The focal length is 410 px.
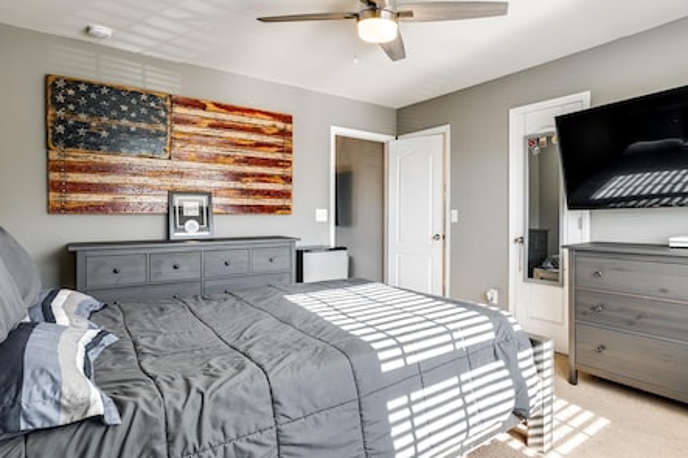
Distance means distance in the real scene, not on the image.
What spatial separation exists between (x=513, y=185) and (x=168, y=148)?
121 inches

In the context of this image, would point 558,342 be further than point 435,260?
No

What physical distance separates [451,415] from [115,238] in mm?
3039

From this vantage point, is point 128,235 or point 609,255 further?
point 128,235

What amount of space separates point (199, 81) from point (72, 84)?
91cm

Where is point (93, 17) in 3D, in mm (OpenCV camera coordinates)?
(-1664, -1447, 3004)

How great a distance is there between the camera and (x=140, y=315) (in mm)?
2216

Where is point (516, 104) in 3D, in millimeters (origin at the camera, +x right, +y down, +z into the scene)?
(1626, -1168, 3608)

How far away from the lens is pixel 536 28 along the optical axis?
8.88 ft

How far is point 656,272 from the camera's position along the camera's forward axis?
2.27 m

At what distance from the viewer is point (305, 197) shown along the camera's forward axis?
14.5 feet

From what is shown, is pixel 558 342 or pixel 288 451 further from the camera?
pixel 558 342

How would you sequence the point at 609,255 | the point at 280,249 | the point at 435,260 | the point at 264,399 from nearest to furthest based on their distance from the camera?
1. the point at 264,399
2. the point at 609,255
3. the point at 280,249
4. the point at 435,260

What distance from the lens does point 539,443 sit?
2005 mm

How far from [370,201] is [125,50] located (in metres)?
3.19

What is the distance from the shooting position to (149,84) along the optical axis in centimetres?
366

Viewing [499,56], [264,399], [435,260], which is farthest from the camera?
[435,260]

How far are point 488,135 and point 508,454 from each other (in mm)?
2846

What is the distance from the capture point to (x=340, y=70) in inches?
148

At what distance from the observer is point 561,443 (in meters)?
2.07

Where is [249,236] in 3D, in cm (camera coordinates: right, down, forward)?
(-85, 6, 408)

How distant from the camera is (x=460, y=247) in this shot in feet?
14.0

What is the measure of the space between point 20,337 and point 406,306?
1.48 metres
